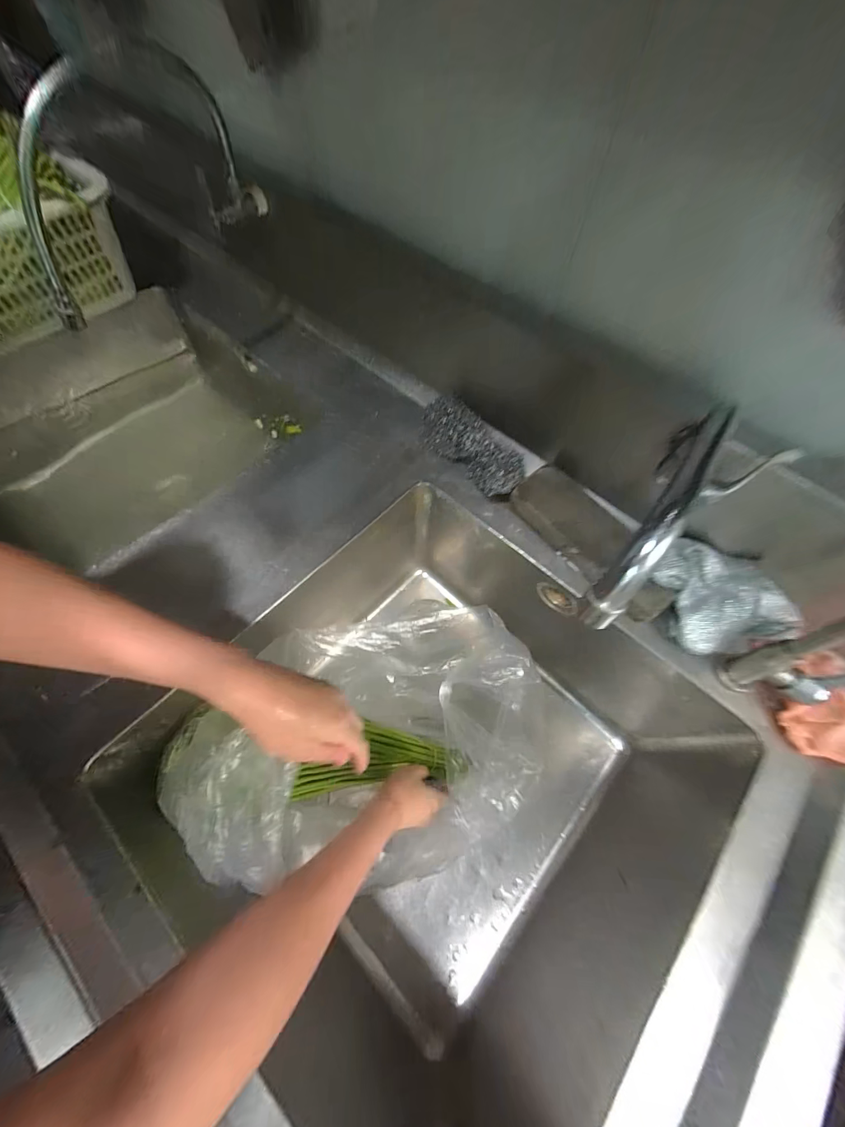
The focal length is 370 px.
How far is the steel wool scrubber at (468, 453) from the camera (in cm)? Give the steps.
Opposite edges: (425, 407), (516, 487)
Real size ~ 16.7 cm
Apparent size = sqrt((516 - 425)**2 + (487 - 407)**2) = 121 px
Distance = focal length * real size / apparent size = 370 * 16.7 / 121 = 51.1 cm
